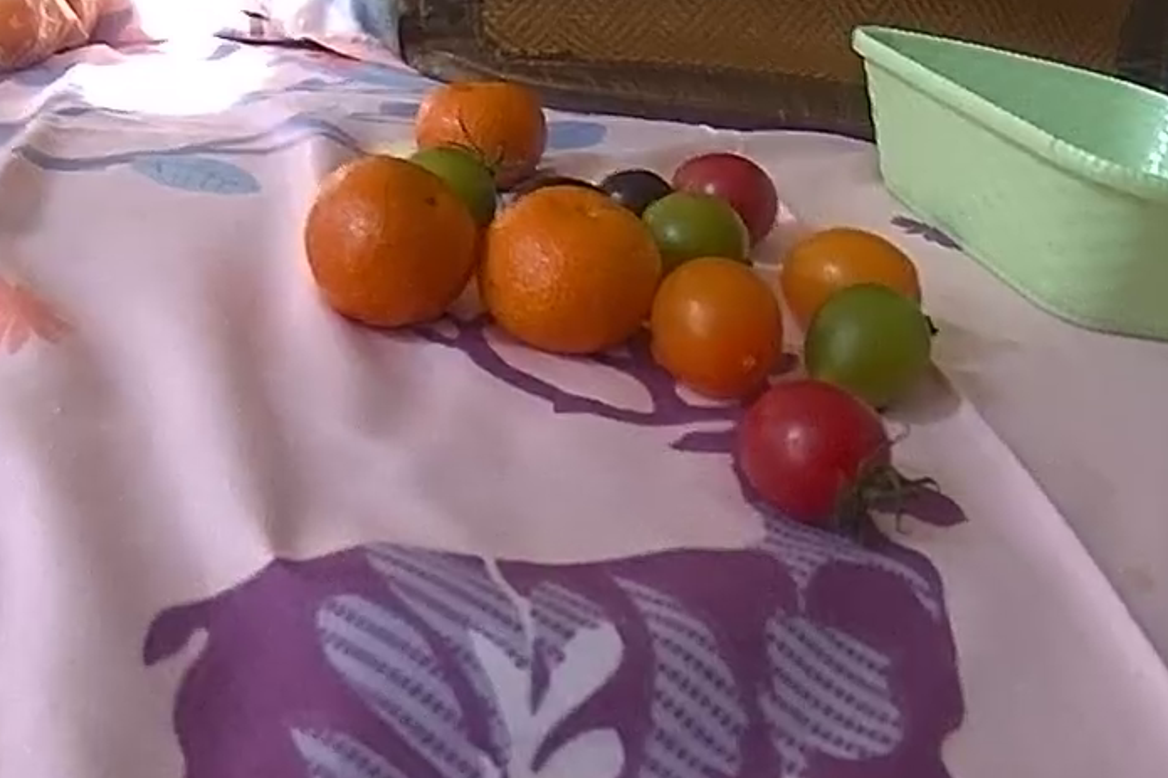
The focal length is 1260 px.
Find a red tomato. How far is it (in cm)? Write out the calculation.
Pixel: (718, 175)
Edge pixels: (691, 158), (775, 217)
Size in the image = sqrt((775 - 691)^2 + (217 - 158)^2) = 103 px
Actual size ≈ 2.8 cm
Distance = focal length * actual size / size in the image = 1260 * 2.8 / 103 = 34.3 cm
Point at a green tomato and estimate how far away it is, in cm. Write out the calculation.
Pixel: (868, 341)
Edge pixels: (815, 317), (925, 367)
Size in the image = sqrt((925 - 815)^2 + (367 - 317)^2) = 121 px
Actual size ≈ 2.8 cm
Distance = focal length * actual size / size in the image = 1260 * 2.8 / 121 = 29.2 cm
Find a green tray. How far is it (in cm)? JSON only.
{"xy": [1091, 190], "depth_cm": 31.1}
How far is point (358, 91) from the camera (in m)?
0.424
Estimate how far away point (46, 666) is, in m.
0.177
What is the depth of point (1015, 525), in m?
0.250
